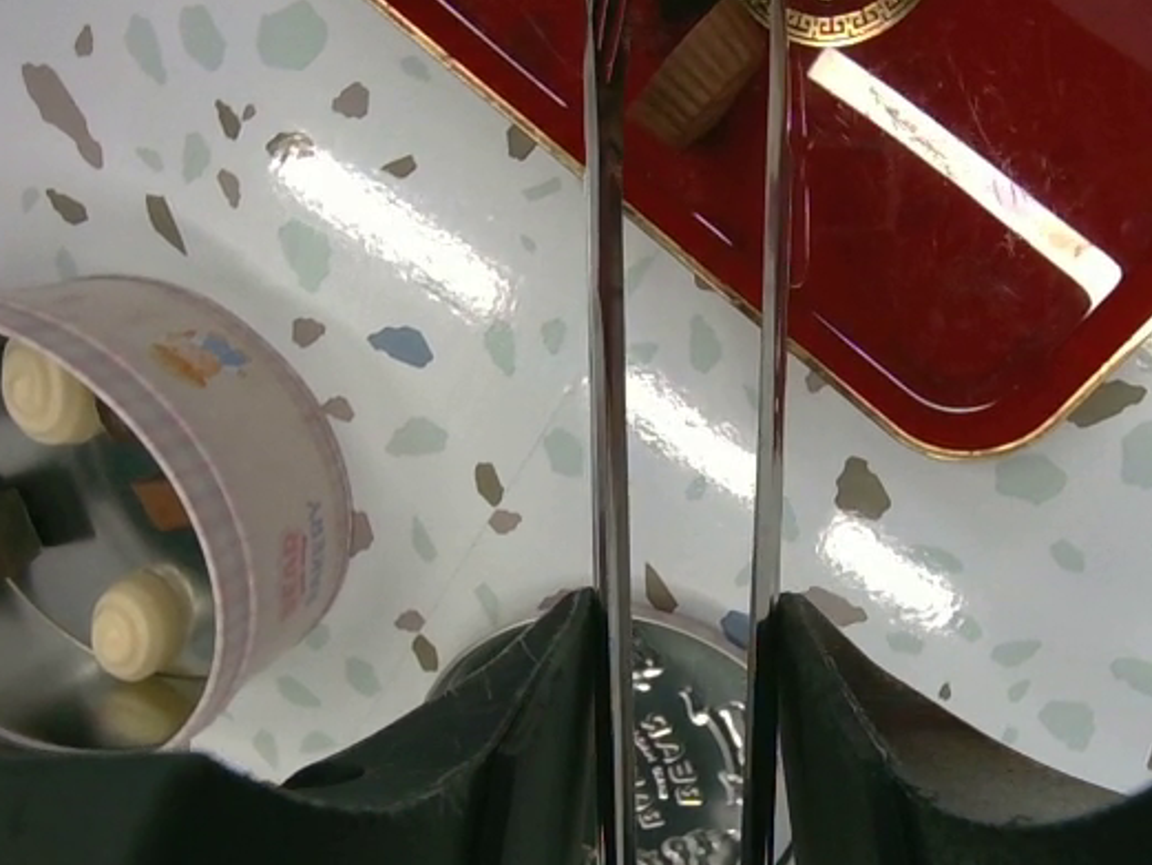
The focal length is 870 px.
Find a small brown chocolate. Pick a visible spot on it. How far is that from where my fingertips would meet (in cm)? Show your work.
Where the fingertips would meet: pixel (685, 614), depth ≈ 14.9 cm
Small brown chocolate: pixel (713, 63), depth ≈ 19.8 cm
Ahead = object depth - fingertip depth = 19.8 - 14.9 = 4.9 cm
Right of the fingertips ≈ 0.6 cm
Down from the fingertips ≈ -12.0 cm
Total distance = √(ahead² + right² + down²) = √(4.9² + 0.6² + (-12.0)²) = 13.0 cm
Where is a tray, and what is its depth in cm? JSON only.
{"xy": [1038, 147], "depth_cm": 21.4}
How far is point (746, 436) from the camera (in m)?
0.251
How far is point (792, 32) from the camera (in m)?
0.212
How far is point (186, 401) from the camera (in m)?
0.218
